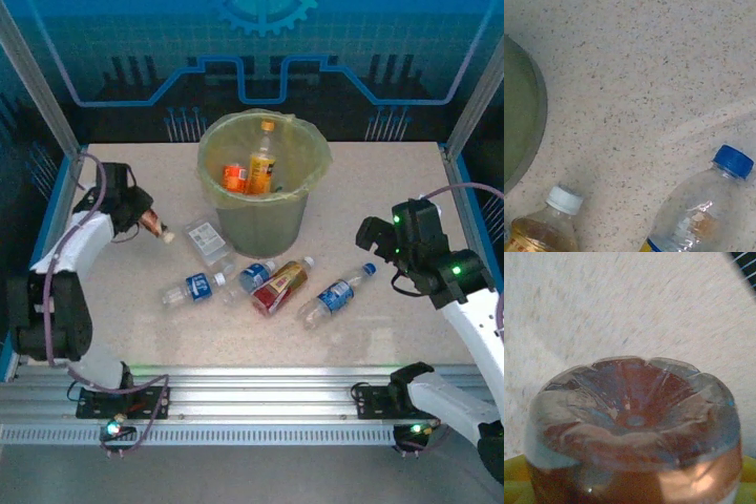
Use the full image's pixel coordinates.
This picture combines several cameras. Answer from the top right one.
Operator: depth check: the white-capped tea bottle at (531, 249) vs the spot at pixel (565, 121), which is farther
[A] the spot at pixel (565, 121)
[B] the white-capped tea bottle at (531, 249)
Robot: A
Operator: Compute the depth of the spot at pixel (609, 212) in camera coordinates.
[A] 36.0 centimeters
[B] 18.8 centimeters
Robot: A
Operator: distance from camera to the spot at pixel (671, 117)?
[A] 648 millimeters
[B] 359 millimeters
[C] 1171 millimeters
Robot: B
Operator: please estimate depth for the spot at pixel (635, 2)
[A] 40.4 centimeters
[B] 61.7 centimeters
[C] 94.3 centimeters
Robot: A
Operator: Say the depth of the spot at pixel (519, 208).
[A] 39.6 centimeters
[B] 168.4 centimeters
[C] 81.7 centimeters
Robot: A
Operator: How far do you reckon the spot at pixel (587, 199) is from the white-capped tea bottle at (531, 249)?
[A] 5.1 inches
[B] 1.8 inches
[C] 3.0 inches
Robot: C
